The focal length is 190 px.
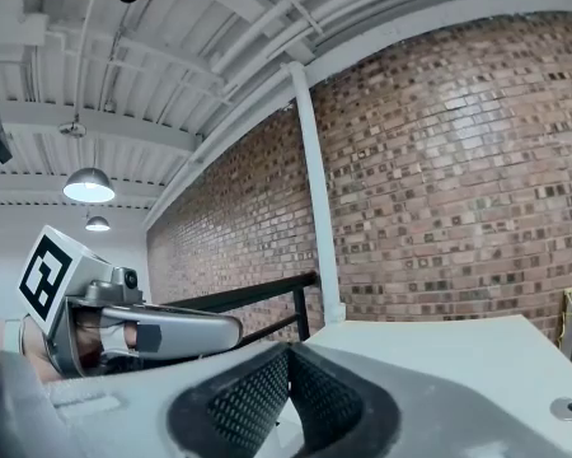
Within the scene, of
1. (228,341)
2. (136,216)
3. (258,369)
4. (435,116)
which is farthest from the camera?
(136,216)

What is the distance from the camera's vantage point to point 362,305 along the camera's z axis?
100.4 centimetres

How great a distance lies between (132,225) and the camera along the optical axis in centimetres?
422.6

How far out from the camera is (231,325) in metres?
0.126

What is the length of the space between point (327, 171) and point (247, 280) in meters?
1.141

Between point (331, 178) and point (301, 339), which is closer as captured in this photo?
point (301, 339)

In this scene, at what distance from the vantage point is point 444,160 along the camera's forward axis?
779mm

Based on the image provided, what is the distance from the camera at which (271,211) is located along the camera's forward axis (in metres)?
1.524

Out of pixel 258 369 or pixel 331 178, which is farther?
pixel 331 178

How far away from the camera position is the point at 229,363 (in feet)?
0.255

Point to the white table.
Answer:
(481, 365)

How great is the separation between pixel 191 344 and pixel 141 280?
216.56 inches

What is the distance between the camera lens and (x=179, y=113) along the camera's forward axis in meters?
2.031

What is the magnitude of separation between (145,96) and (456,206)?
279.8 centimetres

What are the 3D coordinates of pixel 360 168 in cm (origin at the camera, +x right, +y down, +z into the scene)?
(43.5, -36.2, 107.6)

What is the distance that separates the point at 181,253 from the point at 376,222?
9.134 feet

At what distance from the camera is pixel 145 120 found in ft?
6.358

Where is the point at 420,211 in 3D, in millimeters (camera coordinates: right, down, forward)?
(673, -97, 853)
